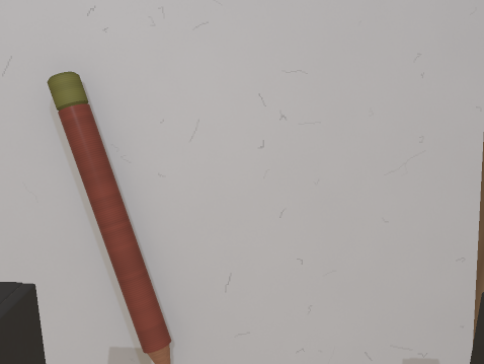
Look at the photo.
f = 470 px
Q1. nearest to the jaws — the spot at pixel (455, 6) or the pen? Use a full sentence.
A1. When the spot at pixel (455, 6) and the pen are compared by distance to the fingertips, the closer is the pen.

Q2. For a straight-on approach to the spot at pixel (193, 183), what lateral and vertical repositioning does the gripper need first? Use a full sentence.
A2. Relative to where the gripper currently aims, the spot at pixel (193, 183) lies 23 mm to the left and 9 mm up.

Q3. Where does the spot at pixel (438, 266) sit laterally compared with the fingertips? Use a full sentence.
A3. The left-right offset of the spot at pixel (438, 266) with respect to the end effector is 67 mm to the right.

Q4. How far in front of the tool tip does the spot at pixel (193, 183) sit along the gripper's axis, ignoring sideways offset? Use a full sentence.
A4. The spot at pixel (193, 183) lies ahead of the gripper tips, along the gripper axis, by 84 mm.

